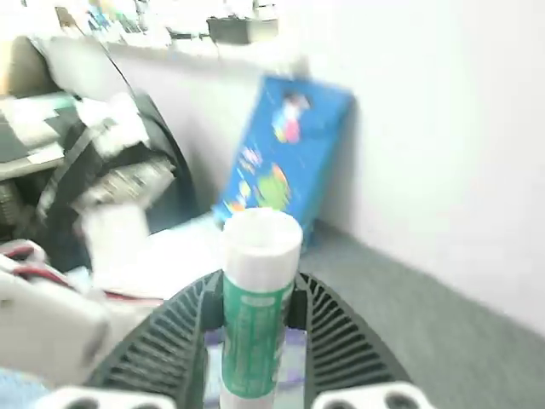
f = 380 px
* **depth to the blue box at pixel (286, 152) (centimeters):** 61
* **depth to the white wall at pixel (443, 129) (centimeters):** 46
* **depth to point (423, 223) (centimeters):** 53
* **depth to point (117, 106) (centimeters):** 85
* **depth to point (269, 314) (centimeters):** 11
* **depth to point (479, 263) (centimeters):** 48
